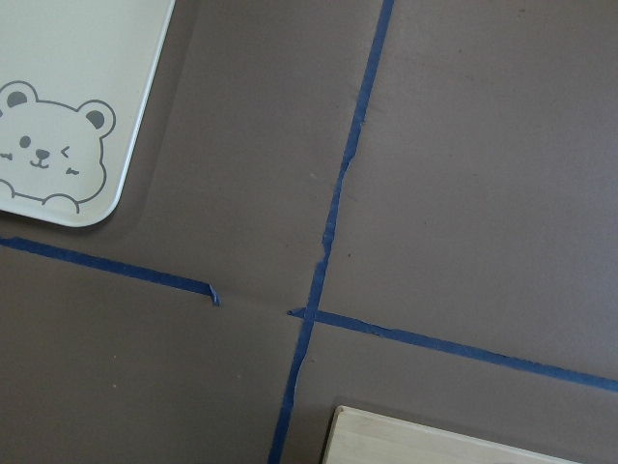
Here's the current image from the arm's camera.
- the spot at pixel (562, 251) z distance from camera: 16.0 in
- the spot at pixel (246, 62) distance from the spot at pixel (397, 380): 12.2 in
- the spot at pixel (63, 289) depth estimate: 14.7 in
